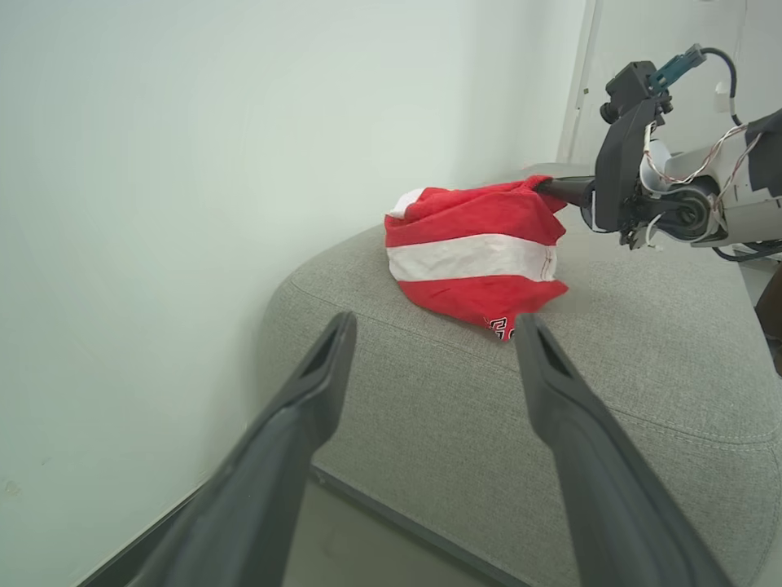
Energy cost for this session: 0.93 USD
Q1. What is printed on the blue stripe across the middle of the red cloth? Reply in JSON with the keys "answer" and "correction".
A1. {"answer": null, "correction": "The stripe across the middle of the red cloth is white, not blue, and no large print is visible on it."}

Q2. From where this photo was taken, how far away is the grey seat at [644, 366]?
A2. 331 mm or so.

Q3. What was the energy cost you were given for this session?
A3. 0.93 USD

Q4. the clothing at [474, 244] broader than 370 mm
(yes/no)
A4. No

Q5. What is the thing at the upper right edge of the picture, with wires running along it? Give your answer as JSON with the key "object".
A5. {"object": "robot arm"}

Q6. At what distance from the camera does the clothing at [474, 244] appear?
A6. It's about 347 mm away.

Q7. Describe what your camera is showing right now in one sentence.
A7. A robot arm is gripping a red and white cloth on a rounded grey upholstered surface beside a pale wall, with two dark gripper fingers in the foreground.

